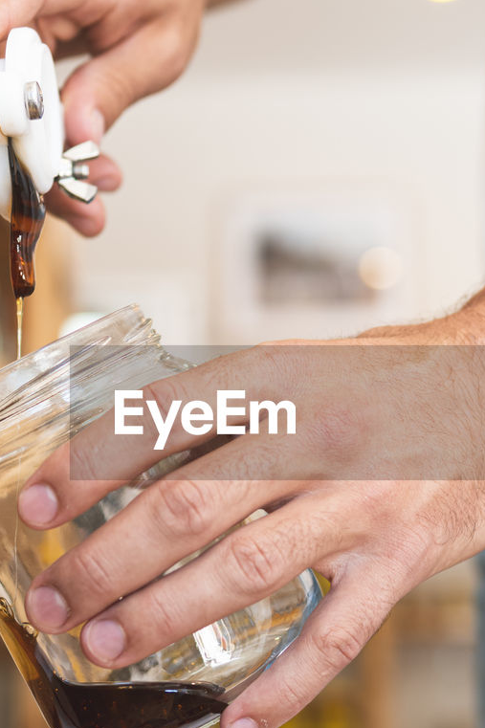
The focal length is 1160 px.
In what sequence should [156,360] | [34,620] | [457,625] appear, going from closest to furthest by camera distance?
[34,620]
[156,360]
[457,625]

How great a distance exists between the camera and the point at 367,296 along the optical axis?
3.59 metres

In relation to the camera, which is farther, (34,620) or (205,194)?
(205,194)

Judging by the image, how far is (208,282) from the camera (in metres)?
3.65

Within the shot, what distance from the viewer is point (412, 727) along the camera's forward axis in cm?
352

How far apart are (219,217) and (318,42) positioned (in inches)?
23.9

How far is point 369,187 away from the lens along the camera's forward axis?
3727 mm

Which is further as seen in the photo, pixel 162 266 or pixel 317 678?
pixel 162 266

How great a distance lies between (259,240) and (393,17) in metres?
0.76

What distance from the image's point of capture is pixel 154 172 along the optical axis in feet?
12.2

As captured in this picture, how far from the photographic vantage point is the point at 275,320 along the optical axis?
11.8 ft

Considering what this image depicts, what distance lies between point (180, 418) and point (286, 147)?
345cm

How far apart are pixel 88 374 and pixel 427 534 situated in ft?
0.46

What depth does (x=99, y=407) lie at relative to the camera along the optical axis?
0.43 metres

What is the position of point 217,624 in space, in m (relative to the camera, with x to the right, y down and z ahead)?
(-0.01, 0.09, 0.42)

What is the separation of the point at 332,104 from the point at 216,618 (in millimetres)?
3550

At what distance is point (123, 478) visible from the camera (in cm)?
39

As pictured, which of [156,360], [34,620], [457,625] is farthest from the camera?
[457,625]

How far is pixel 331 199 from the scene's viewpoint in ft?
12.1

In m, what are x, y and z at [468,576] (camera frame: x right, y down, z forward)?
(0.68, 0.64, 3.53)

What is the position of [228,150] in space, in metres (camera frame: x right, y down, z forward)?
(-0.05, -0.68, 3.75)

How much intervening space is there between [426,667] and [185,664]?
3315 mm

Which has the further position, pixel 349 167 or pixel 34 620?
pixel 349 167
